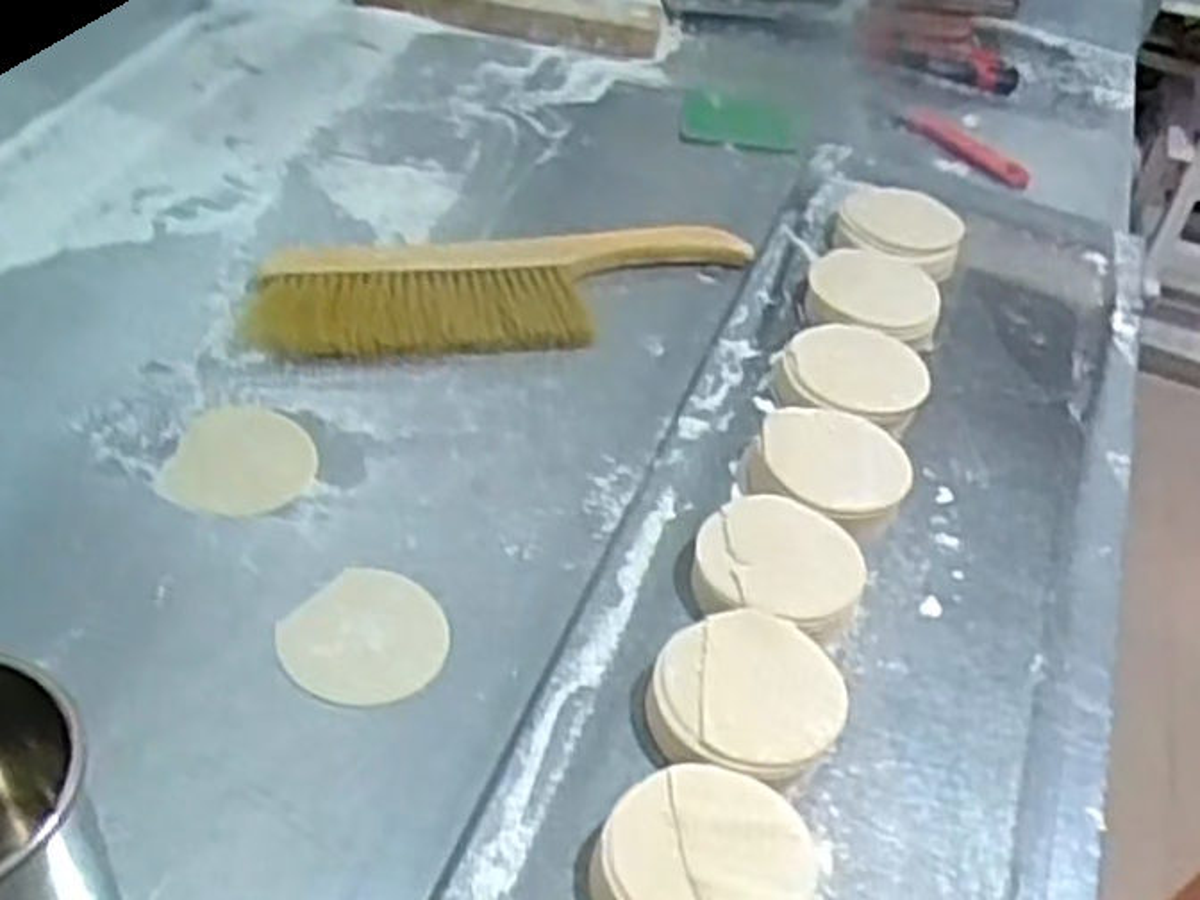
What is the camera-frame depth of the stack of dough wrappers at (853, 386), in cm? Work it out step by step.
Edges: (781, 350), (930, 395)
Actual size parallel to the image plane: about 9.7 cm
Apparent size = sqrt((930 - 781)^2 + (395 - 350)^2) = 156 px
Focal length: about 1260 px
Distance = focal length * actual size / apparent size = 1260 * 9.7 / 156 = 78.3 cm
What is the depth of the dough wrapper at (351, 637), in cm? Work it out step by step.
Edges: (274, 637), (450, 637)
Actual size parallel to the image plane: about 8.8 cm
Apparent size = 450 - 274 = 176 px
Distance = focal length * actual size / apparent size = 1260 * 8.8 / 176 = 63.0 cm
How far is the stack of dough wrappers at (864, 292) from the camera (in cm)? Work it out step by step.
Edges: (806, 279), (940, 309)
Actual size parallel to the image plane: about 9.2 cm
Apparent size = sqrt((940 - 806)^2 + (309 - 279)^2) = 137 px
Distance = focal length * actual size / apparent size = 1260 * 9.2 / 137 = 84.6 cm
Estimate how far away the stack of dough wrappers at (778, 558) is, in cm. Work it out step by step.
Edges: (693, 543), (865, 583)
Actual size parallel to the image plane: about 9.3 cm
Apparent size = sqrt((865 - 693)^2 + (583 - 543)^2) = 177 px
Distance = focal length * actual size / apparent size = 1260 * 9.3 / 177 = 66.2 cm
